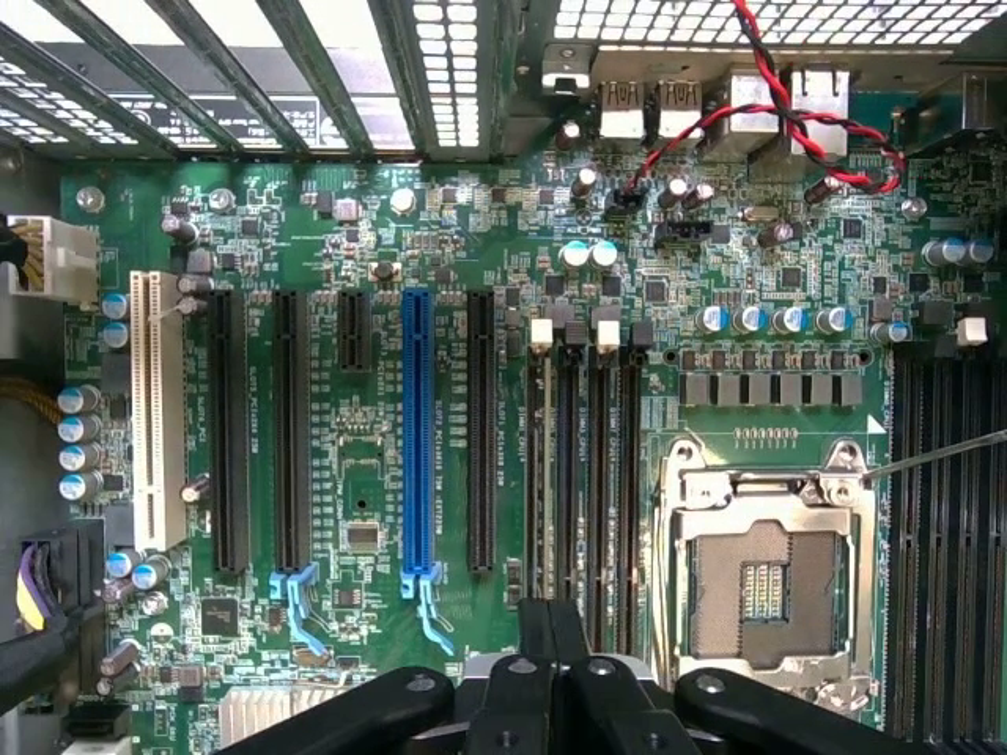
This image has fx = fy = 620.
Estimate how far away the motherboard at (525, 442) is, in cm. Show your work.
True span ≈ 26.8 cm
Edge pixels: (75, 461), (891, 428)
Apparent span = sqrt((891 - 75)^2 + (461 - 428)^2) = 817 px
Depth = focal length * true span / apparent span = 620 * 26.8 / 817 = 20.3 cm
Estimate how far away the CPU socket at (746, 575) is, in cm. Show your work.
True span ≈ 7.1 cm
Edge pixels: (669, 575), (874, 575)
Apparent span = 874 - 669 = 205 px
Depth = focal length * true span / apparent span = 620 * 7.1 / 205 = 21.5 cm
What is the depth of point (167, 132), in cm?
20.0
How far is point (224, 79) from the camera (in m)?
0.146
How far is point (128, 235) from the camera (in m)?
0.199
